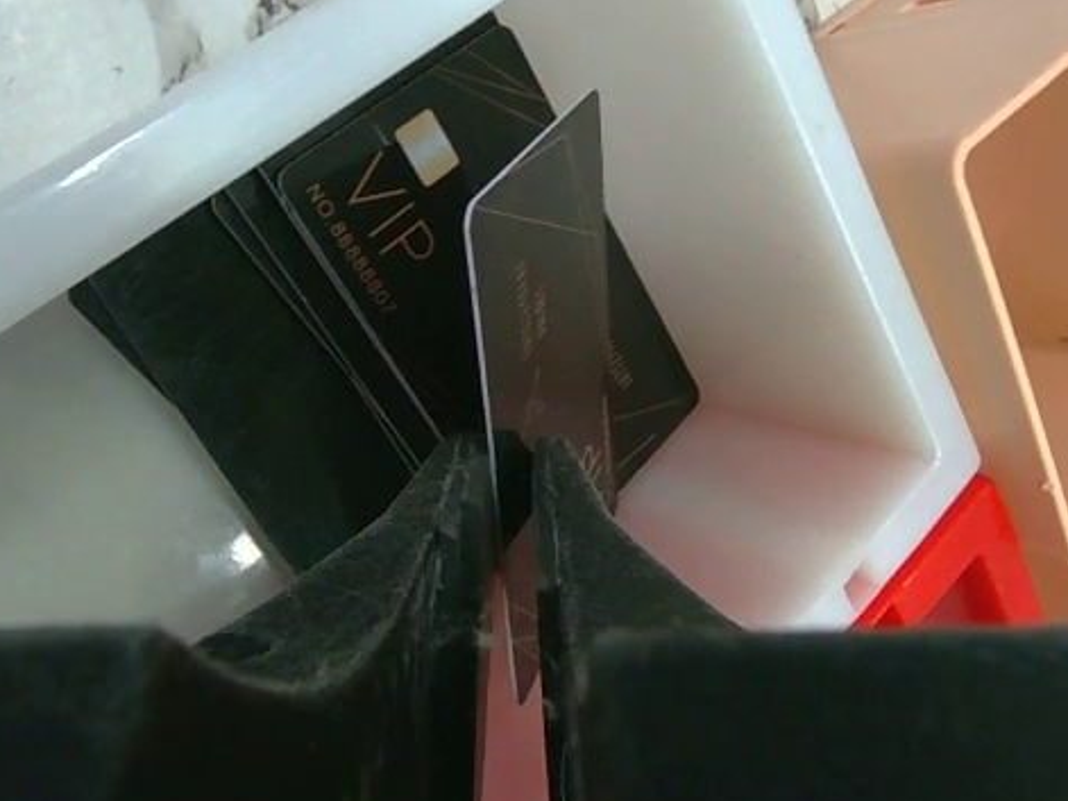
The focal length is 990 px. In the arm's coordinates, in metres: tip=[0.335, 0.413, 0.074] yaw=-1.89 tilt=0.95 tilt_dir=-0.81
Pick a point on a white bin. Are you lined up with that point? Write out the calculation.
White bin: pixel (261, 98)
Where the gripper would land if lowered vertically: (379, 412)
Gap right in the picture ≈ -0.044 m
Gap up in the picture ≈ 0.047 m
Picture right, in the arm's axes = (cos(yaw), sin(yaw)) = (cos(-1.89), sin(-1.89)) = (-0.314, -0.949)
Picture up, in the arm's axes = (-sin(yaw), cos(yaw)) = (0.949, -0.314)
Move = gap right × picture right + gap up × picture up = -0.044 × (-0.314, -0.949) + 0.047 × (0.949, -0.314) = (0.058, 0.027) m
Goal = tip + move = (0.335, 0.413) + (0.058, 0.027) = (0.393, 0.440) m
Length of the move = √(0.058² + 0.027²) = 0.064 m
Lined up (within 0.02 m)? 0.064 ≥ 0.02, so no
